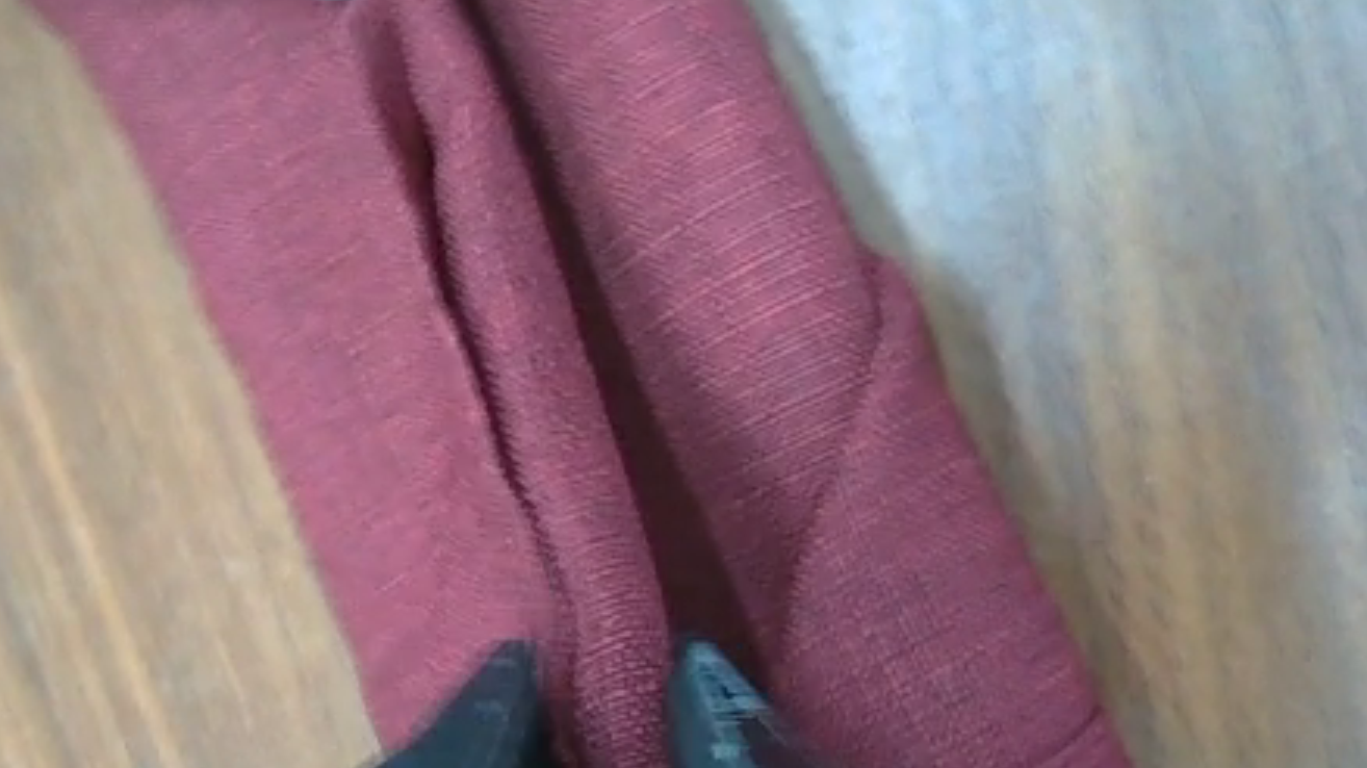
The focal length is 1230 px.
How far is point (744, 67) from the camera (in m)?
0.156
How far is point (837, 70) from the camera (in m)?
0.161
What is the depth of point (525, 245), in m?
0.153
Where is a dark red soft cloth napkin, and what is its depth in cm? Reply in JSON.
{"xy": [597, 391], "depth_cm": 15.2}
